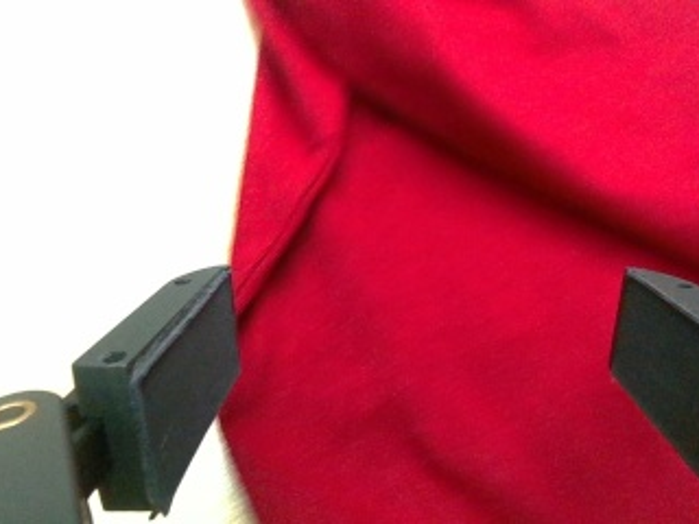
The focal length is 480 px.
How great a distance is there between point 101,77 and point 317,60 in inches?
3.10

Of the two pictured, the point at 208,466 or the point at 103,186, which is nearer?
the point at 208,466

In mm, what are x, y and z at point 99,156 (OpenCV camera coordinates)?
(-81, -34, 159)

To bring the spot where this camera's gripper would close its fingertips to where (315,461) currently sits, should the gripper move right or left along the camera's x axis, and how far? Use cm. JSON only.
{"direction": "left", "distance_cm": 2.6}

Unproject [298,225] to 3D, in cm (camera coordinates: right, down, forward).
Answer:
(-1.5, -1.1, 14.2)

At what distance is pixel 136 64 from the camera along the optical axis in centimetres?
18.1

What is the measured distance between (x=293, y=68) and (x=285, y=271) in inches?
3.09

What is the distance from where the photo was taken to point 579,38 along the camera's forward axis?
169 mm

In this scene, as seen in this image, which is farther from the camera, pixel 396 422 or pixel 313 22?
pixel 313 22

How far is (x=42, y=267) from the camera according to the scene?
140mm

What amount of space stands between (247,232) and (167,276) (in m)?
0.03

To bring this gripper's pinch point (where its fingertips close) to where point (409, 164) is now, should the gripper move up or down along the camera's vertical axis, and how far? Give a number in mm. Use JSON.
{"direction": "up", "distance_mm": 40}

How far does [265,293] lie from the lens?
5.19 inches

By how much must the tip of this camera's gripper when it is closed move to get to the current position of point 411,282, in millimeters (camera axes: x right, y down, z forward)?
(0, -2, 23)

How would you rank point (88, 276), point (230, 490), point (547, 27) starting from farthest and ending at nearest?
1. point (547, 27)
2. point (88, 276)
3. point (230, 490)

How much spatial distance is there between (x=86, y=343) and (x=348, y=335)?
6.8 centimetres

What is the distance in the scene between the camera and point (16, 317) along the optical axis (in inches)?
5.21

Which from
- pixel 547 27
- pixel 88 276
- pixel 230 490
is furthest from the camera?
pixel 547 27

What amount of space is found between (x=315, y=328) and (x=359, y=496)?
0.139ft

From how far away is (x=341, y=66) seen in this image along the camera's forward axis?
17.0cm

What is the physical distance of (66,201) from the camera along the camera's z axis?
15.1 cm

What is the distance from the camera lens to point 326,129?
157 millimetres

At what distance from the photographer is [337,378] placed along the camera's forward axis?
120mm

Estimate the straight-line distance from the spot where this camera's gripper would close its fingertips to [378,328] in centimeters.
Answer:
2.1

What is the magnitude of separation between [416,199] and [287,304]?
0.05 m

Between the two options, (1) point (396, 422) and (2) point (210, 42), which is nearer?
(1) point (396, 422)

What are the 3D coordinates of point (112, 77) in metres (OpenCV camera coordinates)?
(-0.086, -0.067, 0.178)
